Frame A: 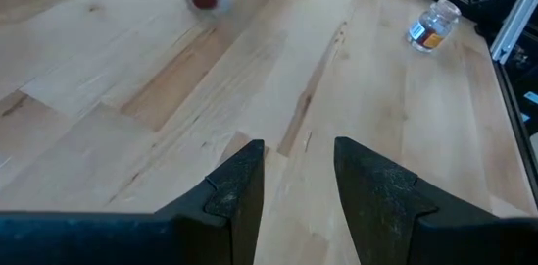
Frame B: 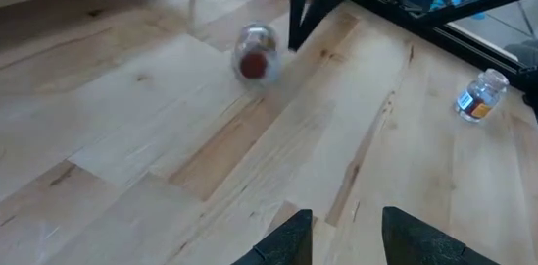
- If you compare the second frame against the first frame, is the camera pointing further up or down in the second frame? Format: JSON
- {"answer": "up"}
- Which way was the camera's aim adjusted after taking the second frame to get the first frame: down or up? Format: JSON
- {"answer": "down"}
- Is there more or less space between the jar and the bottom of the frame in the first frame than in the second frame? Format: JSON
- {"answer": "more"}
